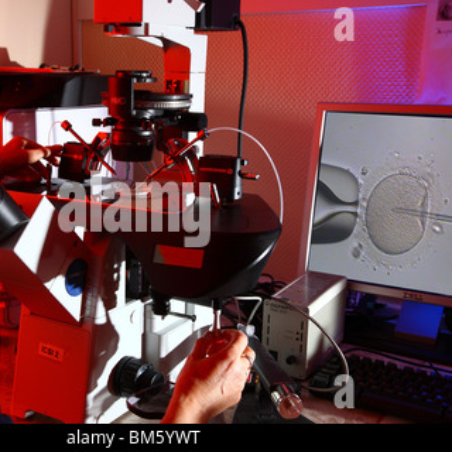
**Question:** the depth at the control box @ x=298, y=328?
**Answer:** 156 cm

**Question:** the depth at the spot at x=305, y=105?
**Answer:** 190 cm

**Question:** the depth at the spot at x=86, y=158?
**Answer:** 150 cm

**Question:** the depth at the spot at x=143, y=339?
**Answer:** 162 cm

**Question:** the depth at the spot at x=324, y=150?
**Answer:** 171 cm

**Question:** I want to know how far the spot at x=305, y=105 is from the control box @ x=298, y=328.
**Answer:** 55 cm

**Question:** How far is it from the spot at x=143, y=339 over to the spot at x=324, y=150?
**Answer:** 50 cm

